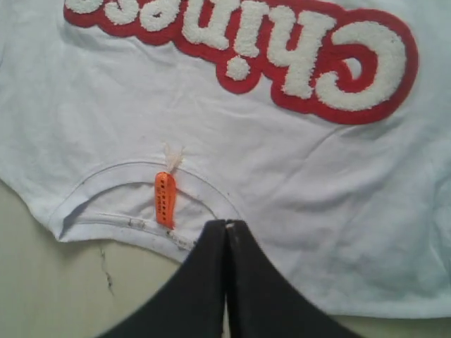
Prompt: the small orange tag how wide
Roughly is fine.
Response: ~17 mm

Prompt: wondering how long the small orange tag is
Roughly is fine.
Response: ~49 mm

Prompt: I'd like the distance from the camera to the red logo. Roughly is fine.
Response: ~269 mm

